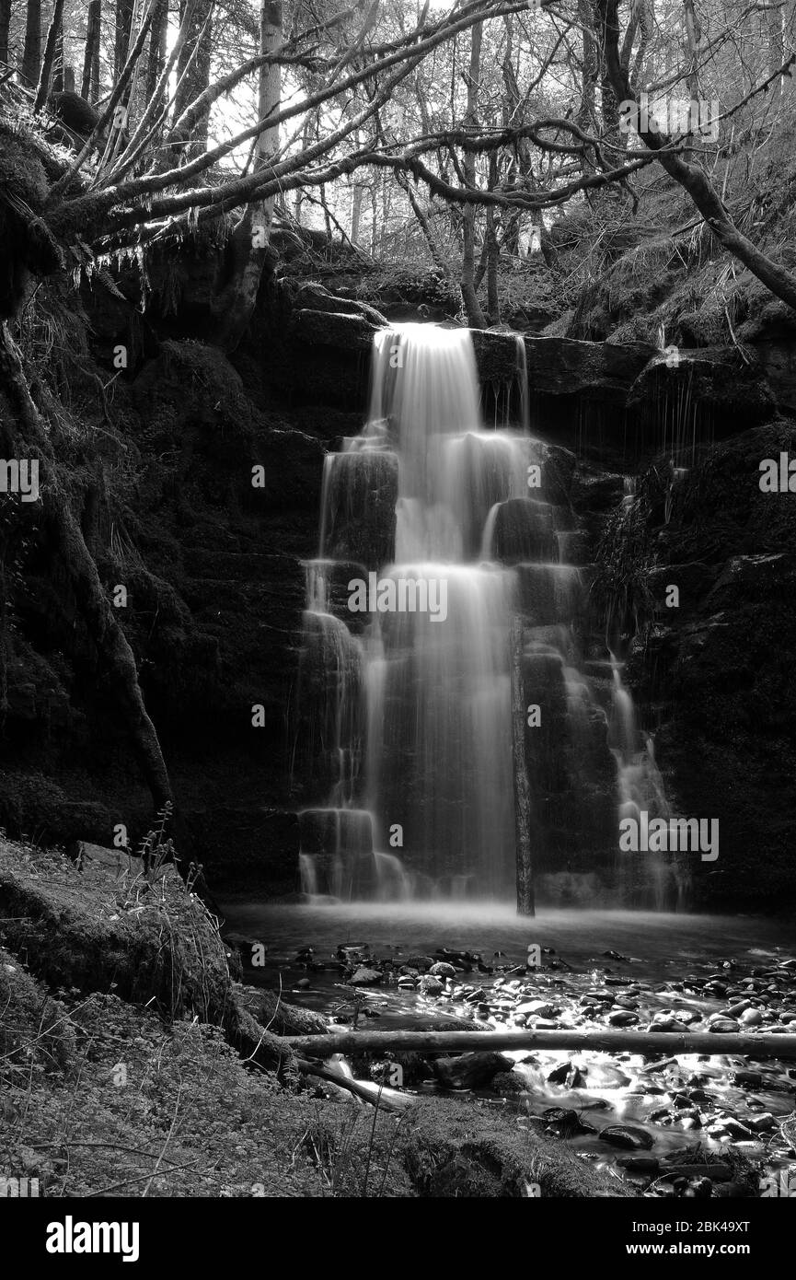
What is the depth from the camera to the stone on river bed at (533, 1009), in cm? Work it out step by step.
Edge pixels: (515, 1009), (558, 1012)
Physical size parallel to the image plane ≈ 33.0 cm
Size in pixels = √((558 − 515)² + (1012 − 1009)²) = 43 px
Focal length ≈ 950 px
Distance = focal length × physical size ÷ size in pixels = 950 × 33.0 ÷ 43 = 729.1 cm
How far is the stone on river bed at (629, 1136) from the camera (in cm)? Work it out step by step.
Edge pixels: (598, 1134), (654, 1142)
Physical size parallel to the image plane ≈ 29.1 cm
Size in pixels = √((654 − 598)² + (1142 − 1134)²) = 57 px
Distance = focal length × physical size ÷ size in pixels = 950 × 29.1 ÷ 57 = 485.0 cm
